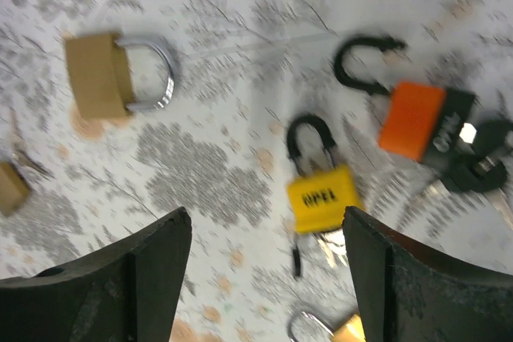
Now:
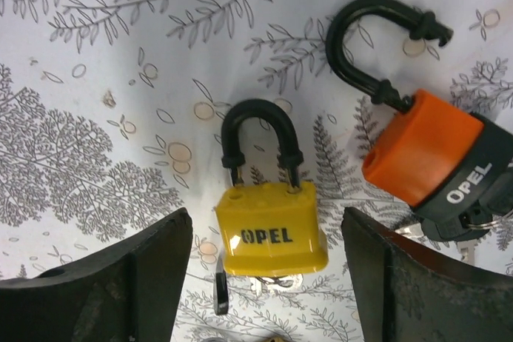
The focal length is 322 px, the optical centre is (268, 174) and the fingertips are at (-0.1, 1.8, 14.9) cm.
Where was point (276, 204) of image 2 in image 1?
[323, 176]
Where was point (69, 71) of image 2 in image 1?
[205, 119]
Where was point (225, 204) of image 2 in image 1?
[292, 185]
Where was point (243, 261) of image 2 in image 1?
[305, 220]
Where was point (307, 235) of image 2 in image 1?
[347, 194]
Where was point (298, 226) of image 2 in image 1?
[337, 186]
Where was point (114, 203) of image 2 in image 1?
[230, 197]
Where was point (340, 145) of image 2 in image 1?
[362, 130]
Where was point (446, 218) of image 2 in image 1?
[454, 170]
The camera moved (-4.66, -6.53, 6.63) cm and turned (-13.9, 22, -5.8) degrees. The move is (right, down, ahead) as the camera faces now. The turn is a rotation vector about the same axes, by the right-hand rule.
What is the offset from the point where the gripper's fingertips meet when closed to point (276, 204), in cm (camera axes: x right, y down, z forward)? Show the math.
Same point in image 1: (323, 176)
Lens distortion: small
Without the rotation = (323, 176) rotated by (13.9, -22, 5.8) degrees = (201, 95)
Parallax in y = 95 − 204 = -109 px
Pixels from centre = 95 − 174 = -79 px
Depth = (focal length × move down − pixels from centre × move ahead) ÷ parallax = (322 × (-6.53) − (-79) × 6.63) ÷ (-109) = (-2102.66 − (-523.77)) ÷ (-109) = -1578.89 ÷ (-109) = 14.5 cm
Right of the camera = (x − centre x) × depth ÷ focal length = (276 − 268) × 14.5 ÷ 322 = 0.4 cm
Down from the camera = (y − centre y) × depth ÷ focal length = (204 − 174) × 14.5 ÷ 322 = 1.4 cm
Offset = (right, down, depth) − fingertips = (0.4, 1.4, 14.5) − (-0.1, 1.8, 14.9) = (0.5, -0.4, -0.4) cm
Between the fingers? yes
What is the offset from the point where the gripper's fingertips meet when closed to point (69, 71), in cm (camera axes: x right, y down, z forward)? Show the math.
Same point in image 1: (205, 119)
Lens distortion: small
Without the rotation = (205, 119) rotated by (13.9, -22, 5.8) degrees = (58, -1)
Parallax in y = -1 − 71 = -72 px
Pixels from centre = -1 − 174 = -175 px
Depth = (focal length × move down − pixels from centre × move ahead) ÷ parallax = (322 × (-6.53) − (-175) × 6.63) ÷ (-72) = (-2102.66 − (-1160.25)) ÷ (-72) = -942.41 ÷ (-72) = 13.1 cm
Right of the camera ≈ -8.2 cm
Down from the camera ≈ -4.3 cm
Offset = (right, down, depth) − fingertips = (-8.2, -4.3, 13.1) − (-0.1, 1.8, 14.9) = (-8.1, -6.1, -1.8) cm
Between the fingers? no
